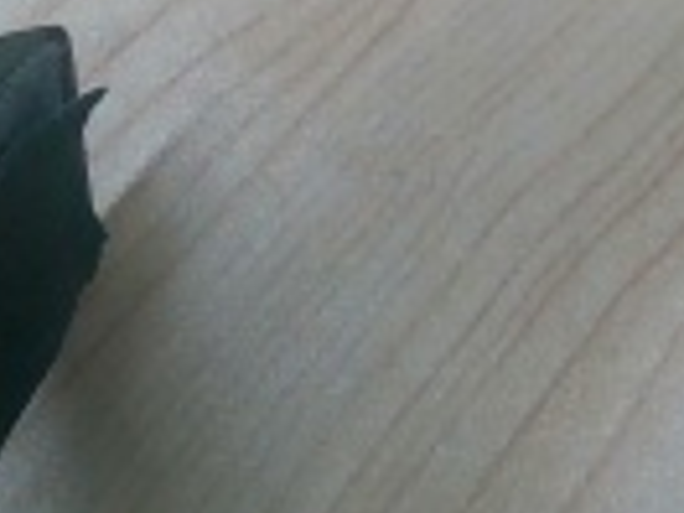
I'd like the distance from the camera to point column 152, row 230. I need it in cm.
10.4 centimeters
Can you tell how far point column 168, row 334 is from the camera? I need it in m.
0.101 meters
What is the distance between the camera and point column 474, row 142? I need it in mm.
104 millimeters
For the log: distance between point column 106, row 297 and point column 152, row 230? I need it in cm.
0.7 centimeters
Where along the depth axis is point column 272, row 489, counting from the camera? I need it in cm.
9.6 centimeters
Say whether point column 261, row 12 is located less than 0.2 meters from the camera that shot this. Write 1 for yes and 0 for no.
1
